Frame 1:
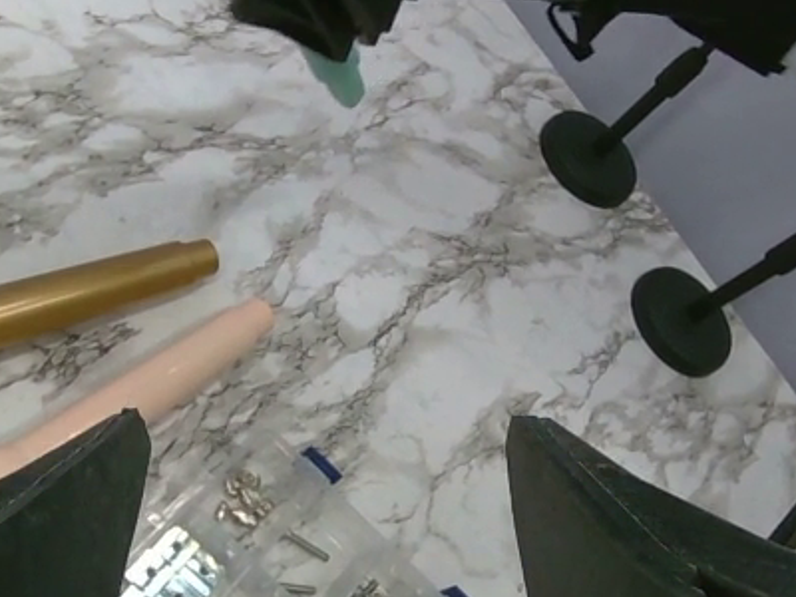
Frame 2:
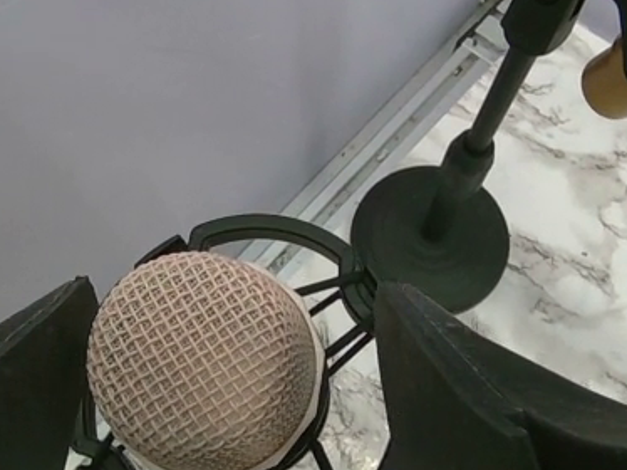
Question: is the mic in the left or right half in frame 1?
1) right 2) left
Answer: 2

